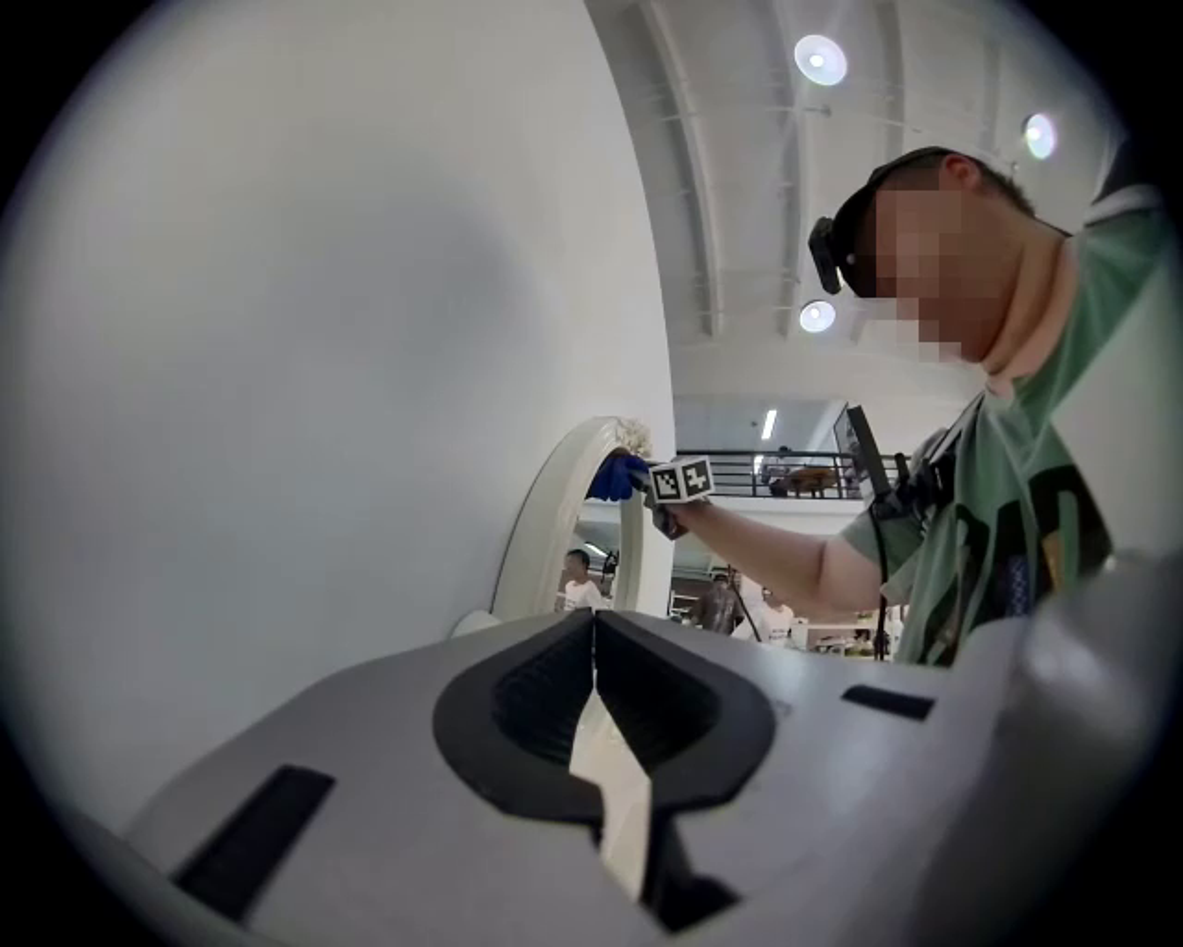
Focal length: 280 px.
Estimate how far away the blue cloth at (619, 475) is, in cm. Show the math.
Physical size: about 11.1 cm
Opposite edges: (604, 498), (633, 455)
Apparent size = sqrt((633 - 604)^2 + (498 - 455)^2) = 52 px
Depth = focal length * physical size / apparent size = 280 * 11.1 / 52 = 59.8 cm
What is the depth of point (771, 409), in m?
5.48
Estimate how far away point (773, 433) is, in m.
5.87
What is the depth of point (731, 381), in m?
5.45
